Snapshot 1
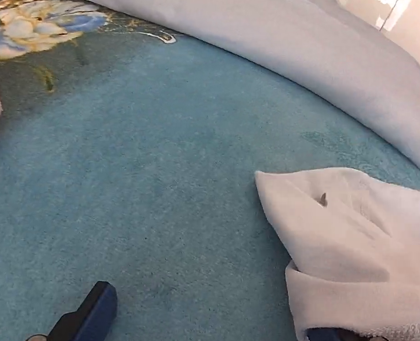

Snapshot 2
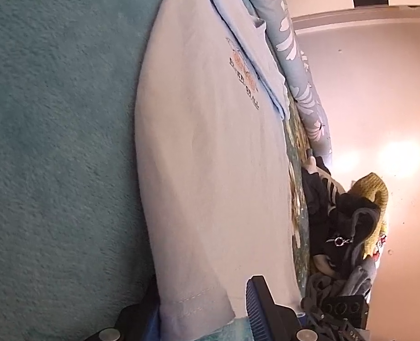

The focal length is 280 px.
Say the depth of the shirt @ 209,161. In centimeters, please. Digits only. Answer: 18.8
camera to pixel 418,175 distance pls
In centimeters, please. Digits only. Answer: 193.4
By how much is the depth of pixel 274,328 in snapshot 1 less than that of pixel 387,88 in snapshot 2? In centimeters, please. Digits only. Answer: 226.6
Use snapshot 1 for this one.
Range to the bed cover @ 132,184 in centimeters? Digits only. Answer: 15.4
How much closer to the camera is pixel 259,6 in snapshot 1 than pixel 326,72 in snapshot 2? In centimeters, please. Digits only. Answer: 244.7
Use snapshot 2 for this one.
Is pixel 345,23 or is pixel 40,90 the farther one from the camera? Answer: pixel 345,23
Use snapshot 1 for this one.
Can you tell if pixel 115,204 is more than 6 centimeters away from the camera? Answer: Yes.
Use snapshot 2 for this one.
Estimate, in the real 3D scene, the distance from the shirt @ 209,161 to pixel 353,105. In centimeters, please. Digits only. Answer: 276.4
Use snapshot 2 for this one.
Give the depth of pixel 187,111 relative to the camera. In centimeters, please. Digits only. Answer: 17.1
